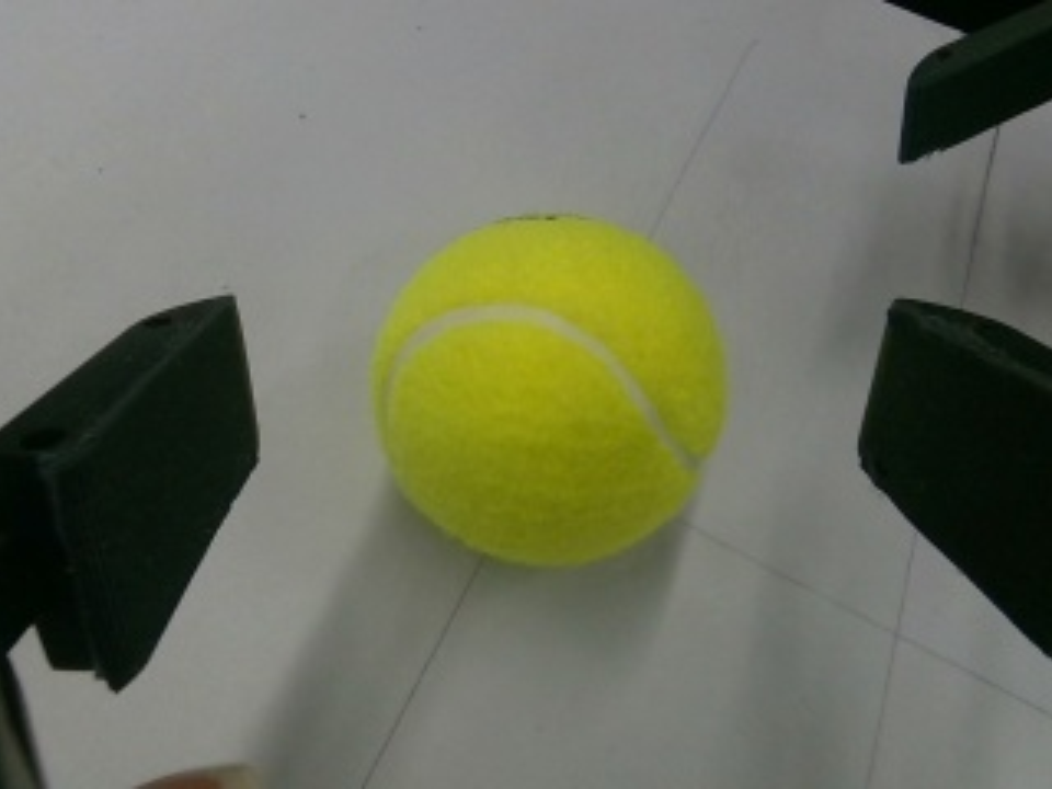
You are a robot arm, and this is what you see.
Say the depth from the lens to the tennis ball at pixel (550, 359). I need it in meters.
Roughly 0.109 meters from the viewpoint.
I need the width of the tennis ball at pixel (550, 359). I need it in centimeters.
That'd be about 6.2 centimeters.
